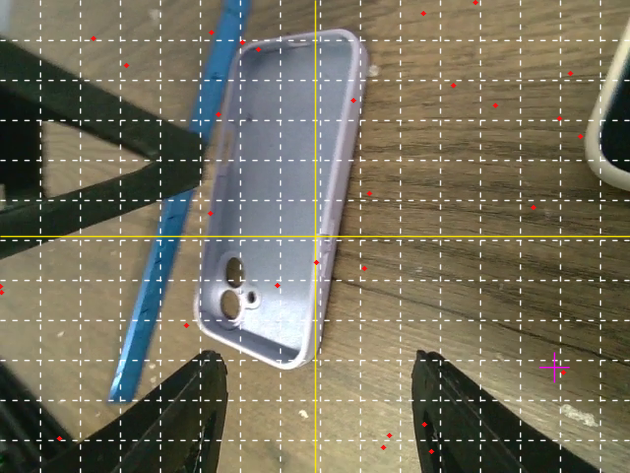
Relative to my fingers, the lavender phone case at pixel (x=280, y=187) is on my left.
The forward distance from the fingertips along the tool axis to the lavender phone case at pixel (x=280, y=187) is 0.112 metres.
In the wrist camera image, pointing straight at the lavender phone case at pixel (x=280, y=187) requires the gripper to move up.
